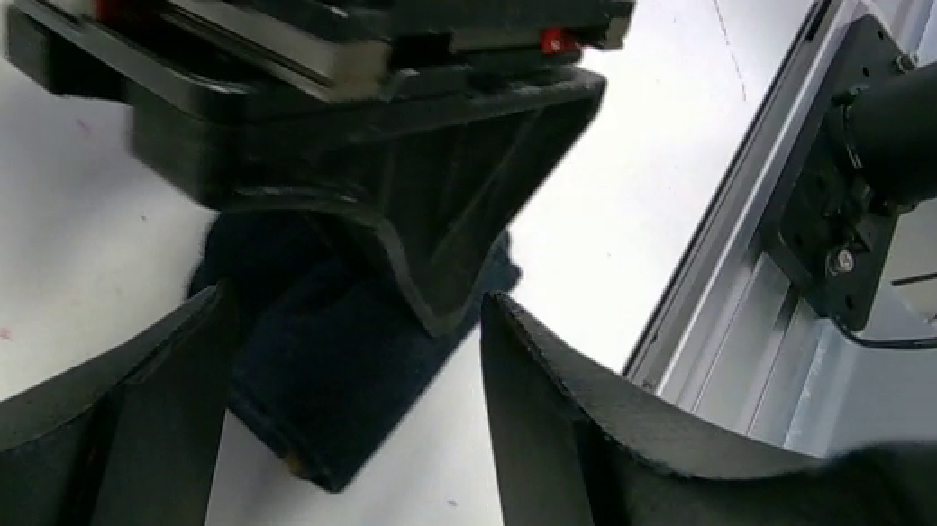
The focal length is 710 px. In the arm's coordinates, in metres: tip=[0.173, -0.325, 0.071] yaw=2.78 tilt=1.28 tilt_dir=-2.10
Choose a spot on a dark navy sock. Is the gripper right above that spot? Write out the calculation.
Dark navy sock: at (336, 388)
Where the gripper would land: (287, 336)
Error right in the picture ≈ 0.012 m
Error up in the picture ≈ -0.012 m
Picture right, in the arm's axes = (cos(yaw), sin(yaw)) = (cos(2.78), sin(2.78)) = (-0.935, 0.354)
Picture up, in the arm's axes = (-sin(yaw), cos(yaw)) = (-0.354, -0.935)
Move = error right × picture right + error up × picture up = 0.012 × (-0.935, 0.354) + (-0.012) × (-0.354, -0.935) = (-0.007, 0.015) m
Target = tip + move = (0.173, -0.325) + (-0.007, 0.015) = (0.166, -0.310) m
Distance to move = √((-0.007)² + 0.015²) = 0.017 m
Lined up (within 0.02 m)? 0.017 < 0.02, so yes
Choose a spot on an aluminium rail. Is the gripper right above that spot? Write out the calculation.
Aluminium rail: at (748, 218)
Where the gripper would land: (287, 336)
Error right in the picture ≈ 0.221 m
Error up in the picture ≈ 0.077 m
Picture right, in the arm's axes = (cos(yaw), sin(yaw)) = (cos(2.78), sin(2.78)) = (-0.935, 0.354)
Picture up, in the arm's axes = (-sin(yaw), cos(yaw)) = (-0.354, -0.935)
Move = error right × picture right + error up × picture up = 0.221 × (-0.935, 0.354) + 0.077 × (-0.354, -0.935) = (-0.234, 0.006) m
Target = tip + move = (0.173, -0.325) + (-0.234, 0.006) = (-0.061, -0.319) m
Distance to move = √((-0.234)² + 0.006²) = 0.234 m
Lined up (within 0.02 m)? 0.234 ≥ 0.02, so no
